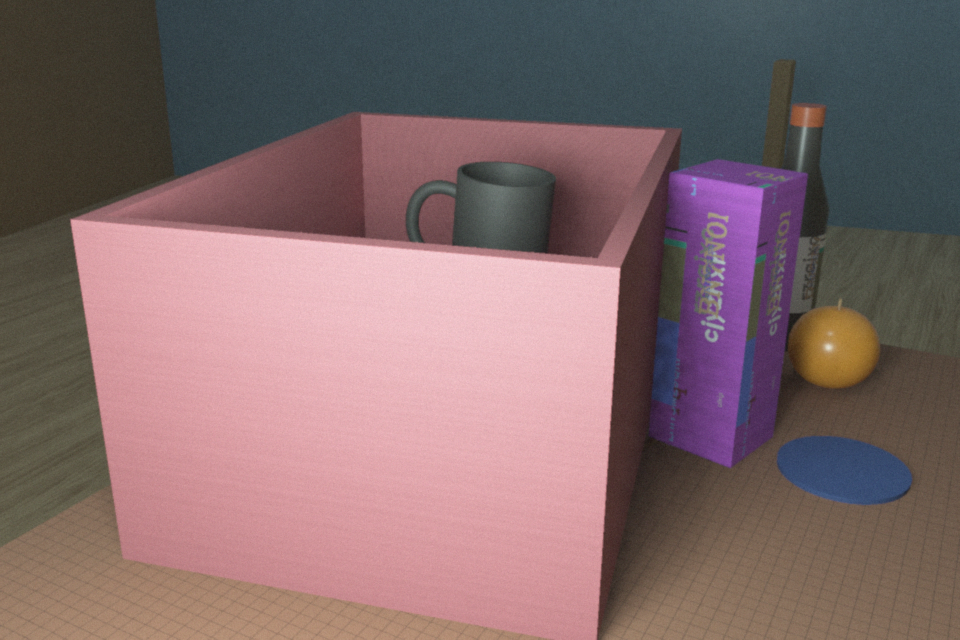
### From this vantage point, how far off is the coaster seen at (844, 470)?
69.6 cm

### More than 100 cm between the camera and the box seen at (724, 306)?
No

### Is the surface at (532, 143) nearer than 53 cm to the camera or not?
No

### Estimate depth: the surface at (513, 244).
64.5 cm

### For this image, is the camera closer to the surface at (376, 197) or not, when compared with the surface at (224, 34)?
Yes

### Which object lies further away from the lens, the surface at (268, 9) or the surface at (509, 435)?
The surface at (268, 9)

